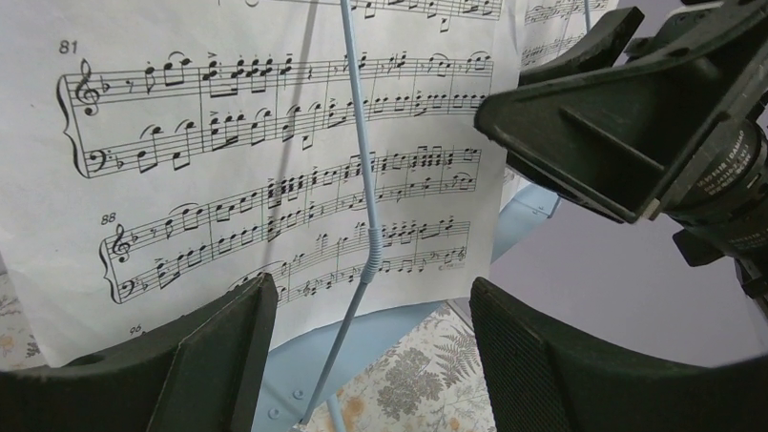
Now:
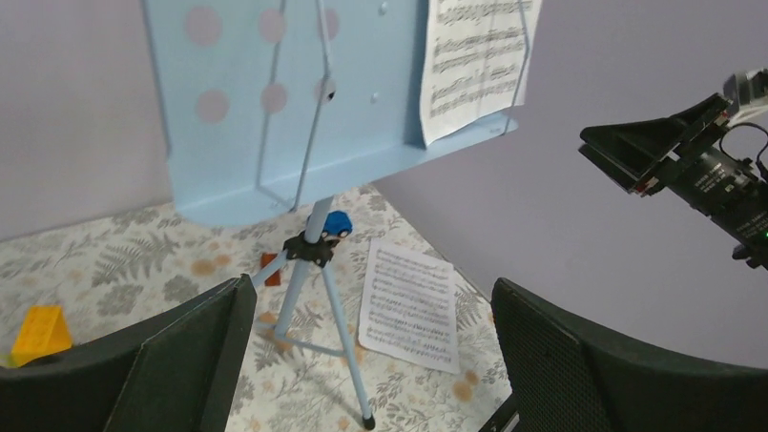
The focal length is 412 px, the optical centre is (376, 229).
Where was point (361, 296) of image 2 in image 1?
hidden
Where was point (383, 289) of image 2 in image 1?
hidden
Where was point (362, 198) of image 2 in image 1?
hidden
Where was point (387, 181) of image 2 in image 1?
hidden
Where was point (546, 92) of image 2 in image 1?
hidden
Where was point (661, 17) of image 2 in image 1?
hidden
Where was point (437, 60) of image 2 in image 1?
hidden
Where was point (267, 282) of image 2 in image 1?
hidden
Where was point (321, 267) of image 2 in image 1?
hidden
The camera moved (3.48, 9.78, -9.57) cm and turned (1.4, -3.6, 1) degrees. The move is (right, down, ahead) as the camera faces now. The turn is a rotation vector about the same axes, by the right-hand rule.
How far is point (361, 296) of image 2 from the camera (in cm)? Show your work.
In image 1: hidden, so can't triangulate
Estimated depth ~ 83.3 cm
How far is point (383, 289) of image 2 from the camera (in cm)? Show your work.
In image 1: hidden, so can't triangulate
Estimated depth ~ 86.6 cm
